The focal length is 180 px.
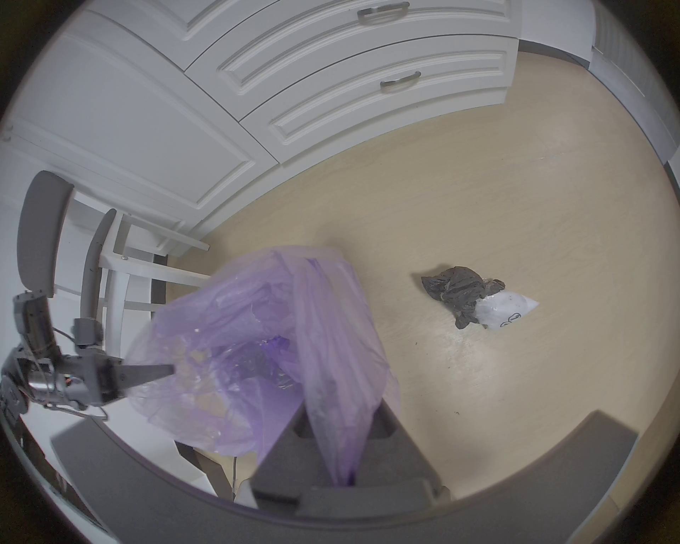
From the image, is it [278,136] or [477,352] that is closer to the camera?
[477,352]

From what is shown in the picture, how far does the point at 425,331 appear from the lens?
1.171ft

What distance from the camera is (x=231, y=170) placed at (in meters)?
0.460

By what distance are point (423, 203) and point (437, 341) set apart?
317 millimetres

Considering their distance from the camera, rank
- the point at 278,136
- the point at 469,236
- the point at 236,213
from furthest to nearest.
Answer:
1. the point at 236,213
2. the point at 278,136
3. the point at 469,236

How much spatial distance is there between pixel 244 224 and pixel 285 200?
0.192 m

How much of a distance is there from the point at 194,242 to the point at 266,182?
0.396 metres

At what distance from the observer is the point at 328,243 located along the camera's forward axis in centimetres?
47.9

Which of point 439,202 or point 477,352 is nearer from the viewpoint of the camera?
point 477,352

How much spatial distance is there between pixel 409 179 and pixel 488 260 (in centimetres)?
27.5

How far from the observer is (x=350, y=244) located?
455 millimetres

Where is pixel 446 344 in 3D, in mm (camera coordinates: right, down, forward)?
(222, 150, 335)

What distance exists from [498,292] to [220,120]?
0.688 metres

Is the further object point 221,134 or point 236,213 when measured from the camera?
point 236,213

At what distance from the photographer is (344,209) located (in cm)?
48.1

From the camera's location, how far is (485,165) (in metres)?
0.358

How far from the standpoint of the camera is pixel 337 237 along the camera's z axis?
1.551 feet

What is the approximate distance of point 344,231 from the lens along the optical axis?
46.8 cm

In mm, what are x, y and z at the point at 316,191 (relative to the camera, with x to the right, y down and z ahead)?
(-70, -245, 527)

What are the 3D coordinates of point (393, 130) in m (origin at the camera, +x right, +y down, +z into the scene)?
(0.166, -0.439, 0.470)

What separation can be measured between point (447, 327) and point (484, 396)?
7.06 inches

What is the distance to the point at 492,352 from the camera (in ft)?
0.965

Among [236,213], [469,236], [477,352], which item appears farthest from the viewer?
[236,213]
